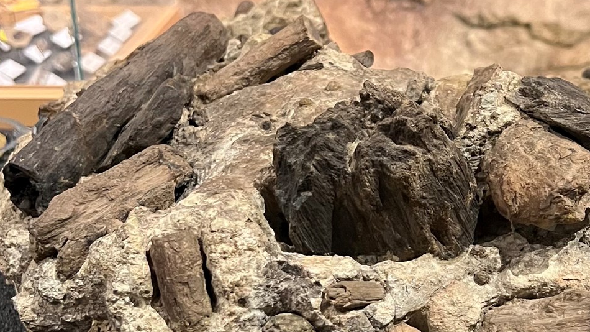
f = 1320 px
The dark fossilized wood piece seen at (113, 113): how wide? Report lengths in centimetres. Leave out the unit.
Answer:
4.8
